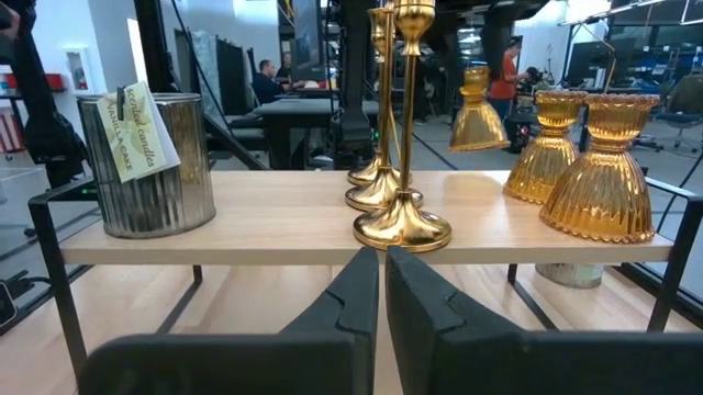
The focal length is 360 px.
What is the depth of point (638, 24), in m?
3.940
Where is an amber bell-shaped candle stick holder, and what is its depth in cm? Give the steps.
Position in the image: (597, 207)
Edge pixels: (596, 239), (601, 95)
Apparent size = √((601 - 596)² + (239 - 95)²) = 144 px
True size ≈ 9.5 cm
Distance from the camera = focal length · true size / apparent size = 360 · 9.5 / 144 = 23.8 cm
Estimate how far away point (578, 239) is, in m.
0.238
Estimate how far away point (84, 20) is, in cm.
422.4
